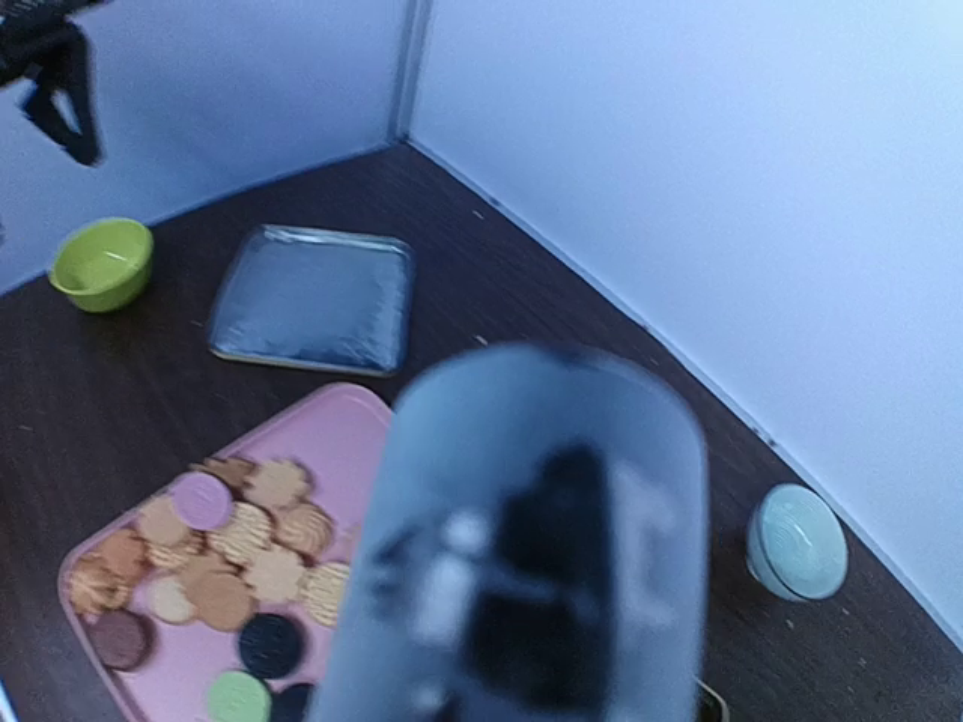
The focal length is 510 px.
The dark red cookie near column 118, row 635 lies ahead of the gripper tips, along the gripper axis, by 8.4 centimeters.
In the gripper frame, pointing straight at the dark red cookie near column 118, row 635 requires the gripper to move down.
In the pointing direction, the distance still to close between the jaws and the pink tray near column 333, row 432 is 28.0 centimeters.
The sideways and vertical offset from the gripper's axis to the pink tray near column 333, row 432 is 12.9 centimeters left and 12.9 centimeters down.
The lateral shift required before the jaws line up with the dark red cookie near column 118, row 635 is 24.7 centimeters left.
